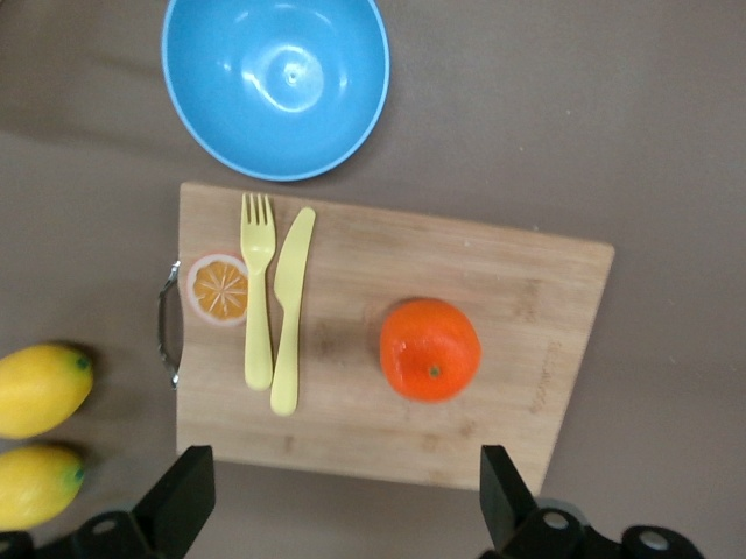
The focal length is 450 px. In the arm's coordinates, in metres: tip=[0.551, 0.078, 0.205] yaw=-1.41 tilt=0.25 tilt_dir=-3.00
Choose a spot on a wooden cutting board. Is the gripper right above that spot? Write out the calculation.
Wooden cutting board: at (529, 288)
Going straight down, the gripper lands at: (363, 280)
Gap right in the picture: about 0.130 m
Gap up in the picture: about -0.009 m
Picture right, in the arm's axes = (cos(yaw), sin(yaw)) = (cos(-1.41), sin(-1.41)) = (0.160, -0.987)
Picture up, in the arm's axes = (-sin(yaw), cos(yaw)) = (0.987, 0.160)
Move = gap right * picture right + gap up * picture up = 0.130 * (0.160, -0.987) + (-0.009) * (0.987, 0.160) = (0.012, -0.130) m
Goal = tip + move = (0.551, 0.078) + (0.012, -0.130) = (0.563, -0.052) m
Length of the move = sqrt(0.012^2 + (-0.130)^2) = 0.131 m
Lined up (within 0.02 m)? 0.131 >= 0.02, so no
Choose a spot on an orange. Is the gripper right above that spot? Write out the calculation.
Orange: at (431, 348)
Going straight down, the gripper lands at: (363, 280)
Gap right in the picture: about 0.047 m
Gap up in the picture: about -0.032 m
Picture right, in the arm's axes = (cos(yaw), sin(yaw)) = (cos(-1.41), sin(-1.41)) = (0.160, -0.987)
Picture up, in the arm's axes = (-sin(yaw), cos(yaw)) = (0.987, 0.160)
Move = gap right * picture right + gap up * picture up = 0.047 * (0.160, -0.987) + (-0.032) * (0.987, 0.160) = (-0.024, -0.052) m
Goal = tip + move = (0.551, 0.078) + (-0.024, -0.052) = (0.527, 0.026) m
Length of the move = sqrt((-0.024)^2 + (-0.052)^2) = 0.057 m
Lined up (within 0.02 m)? 0.057 >= 0.02, so no
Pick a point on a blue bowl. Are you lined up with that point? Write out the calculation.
Blue bowl: at (278, 82)
Going straight down, the gripper lands at: (363, 280)
Gap right in the picture: about -0.055 m
Gap up in the picture: about 0.144 m
Picture right, in the arm's axes = (cos(yaw), sin(yaw)) = (cos(-1.41), sin(-1.41)) = (0.160, -0.987)
Picture up, in the arm's axes = (-sin(yaw), cos(yaw)) = (0.987, 0.160)
Move = gap right * picture right + gap up * picture up = -0.055 * (0.160, -0.987) + 0.144 * (0.987, 0.160) = (0.133, 0.077) m
Goal = tip + move = (0.551, 0.078) + (0.133, 0.077) = (0.684, 0.155) m
Length of the move = sqrt(0.133^2 + 0.077^2) = 0.154 m
Lined up (within 0.02 m)? 0.154 >= 0.02, so no
